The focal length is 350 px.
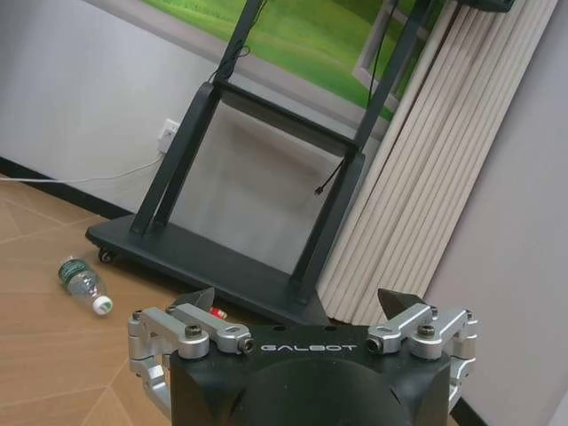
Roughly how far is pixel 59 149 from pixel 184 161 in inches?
19.61

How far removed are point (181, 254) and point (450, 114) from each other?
101.0cm

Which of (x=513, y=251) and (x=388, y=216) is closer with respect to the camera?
(x=513, y=251)

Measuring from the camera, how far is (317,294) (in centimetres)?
122.0

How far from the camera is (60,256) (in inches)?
33.53

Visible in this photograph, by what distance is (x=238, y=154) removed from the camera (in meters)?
1.314

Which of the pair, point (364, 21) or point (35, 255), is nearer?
point (35, 255)

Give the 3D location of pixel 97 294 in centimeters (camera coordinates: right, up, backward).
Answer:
(-36.3, -15.6, -68.4)

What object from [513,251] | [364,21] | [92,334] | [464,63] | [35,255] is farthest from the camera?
[364,21]

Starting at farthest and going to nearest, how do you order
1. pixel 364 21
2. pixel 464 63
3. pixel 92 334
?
pixel 364 21 → pixel 464 63 → pixel 92 334

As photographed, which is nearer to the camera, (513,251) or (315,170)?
(513,251)

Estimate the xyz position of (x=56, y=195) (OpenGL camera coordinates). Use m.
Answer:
(-0.832, 0.074, -1.280)

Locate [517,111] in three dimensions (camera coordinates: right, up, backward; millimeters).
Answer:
(838, 368, -1218)

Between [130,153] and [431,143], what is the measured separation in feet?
3.575

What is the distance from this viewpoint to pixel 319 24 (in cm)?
127.6

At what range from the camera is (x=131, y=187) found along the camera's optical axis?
1.303 meters

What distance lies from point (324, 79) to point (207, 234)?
73.7 centimetres

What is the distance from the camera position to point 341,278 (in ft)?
4.053

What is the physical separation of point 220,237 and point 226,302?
1.216ft

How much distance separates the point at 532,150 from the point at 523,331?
1.878 ft

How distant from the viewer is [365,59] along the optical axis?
1302 millimetres

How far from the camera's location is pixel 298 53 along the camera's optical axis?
1284 mm

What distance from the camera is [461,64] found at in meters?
1.188
